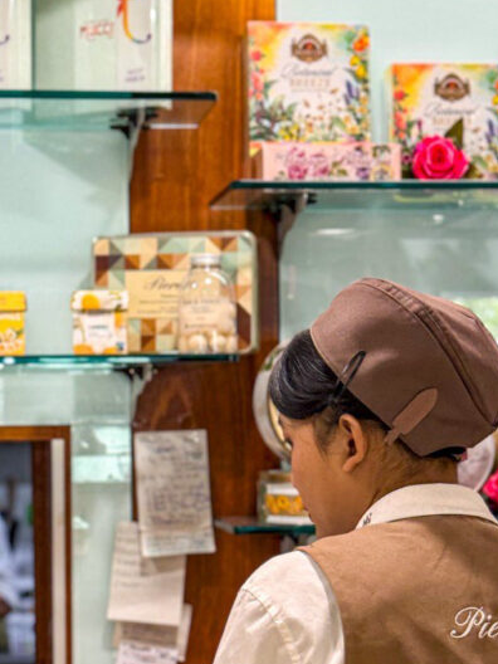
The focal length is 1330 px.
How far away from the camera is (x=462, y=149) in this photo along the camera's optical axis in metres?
2.77

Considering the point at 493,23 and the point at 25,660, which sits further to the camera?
the point at 25,660

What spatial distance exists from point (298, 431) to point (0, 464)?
423 cm

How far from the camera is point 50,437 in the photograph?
2728 mm

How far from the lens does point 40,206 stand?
2777mm

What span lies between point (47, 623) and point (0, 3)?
4.33 ft

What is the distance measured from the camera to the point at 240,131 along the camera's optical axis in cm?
285

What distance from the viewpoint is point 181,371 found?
9.13ft

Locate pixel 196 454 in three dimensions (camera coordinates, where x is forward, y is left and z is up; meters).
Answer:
(2.77, 0.11, -0.26)

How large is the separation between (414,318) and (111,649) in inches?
57.0

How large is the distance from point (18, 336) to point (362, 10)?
1.05 m

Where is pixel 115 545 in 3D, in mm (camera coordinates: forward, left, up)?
(2749, 280, -445)

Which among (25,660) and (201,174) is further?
(25,660)

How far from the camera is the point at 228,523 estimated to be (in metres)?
2.65

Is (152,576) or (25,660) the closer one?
(152,576)

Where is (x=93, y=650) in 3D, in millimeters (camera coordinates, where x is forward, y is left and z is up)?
(2728, 323, -665)

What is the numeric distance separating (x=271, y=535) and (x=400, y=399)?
122 centimetres

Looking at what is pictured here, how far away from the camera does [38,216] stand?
9.10 feet

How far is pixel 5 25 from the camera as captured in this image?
261 centimetres

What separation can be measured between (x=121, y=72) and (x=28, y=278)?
1.52 ft

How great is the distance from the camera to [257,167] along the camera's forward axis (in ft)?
8.82
